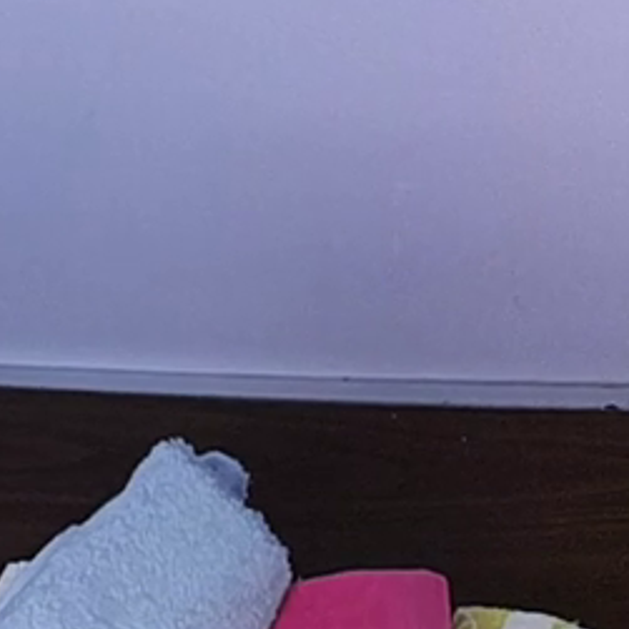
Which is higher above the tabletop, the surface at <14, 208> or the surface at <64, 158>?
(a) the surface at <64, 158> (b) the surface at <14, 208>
a

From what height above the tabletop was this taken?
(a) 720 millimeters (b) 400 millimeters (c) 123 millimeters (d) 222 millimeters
b

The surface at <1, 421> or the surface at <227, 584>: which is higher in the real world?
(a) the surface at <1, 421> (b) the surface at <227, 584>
b

